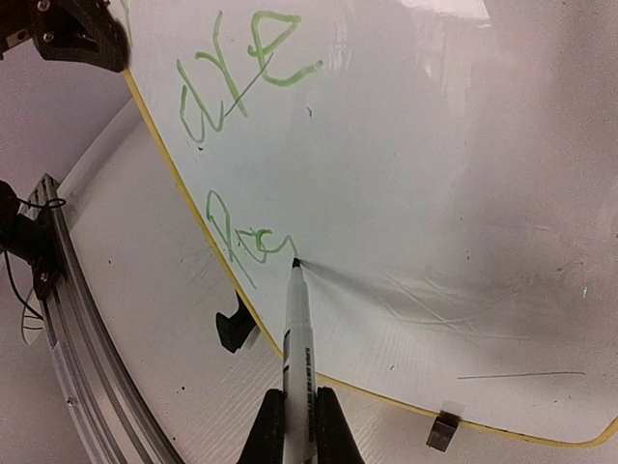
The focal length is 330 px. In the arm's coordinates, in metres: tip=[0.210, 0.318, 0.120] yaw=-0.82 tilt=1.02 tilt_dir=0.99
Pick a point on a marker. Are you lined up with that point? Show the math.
Marker: at (297, 349)
Spot straight below the gripper: (309, 400)
Offset right in the picture ≈ -0.003 m
Offset up in the picture ≈ 0.017 m
Picture right, in the arm's axes = (cos(yaw), sin(yaw)) = (cos(-0.82), sin(-0.82)) = (0.682, -0.731)
Picture up, in the arm's axes = (-sin(yaw), cos(yaw)) = (0.731, 0.682)
Move = offset right × picture right + offset up × picture up = -0.003 × (0.682, -0.731) + 0.017 × (0.731, 0.682) = (0.010, 0.014) m
New position = tip + move = (0.210, 0.318) + (0.010, 0.014) = (0.220, 0.332) m
Length of the move = √(0.010² + 0.014²) = 0.017 m
Lined up (within 0.02 m)? 0.017 < 0.02, so yes
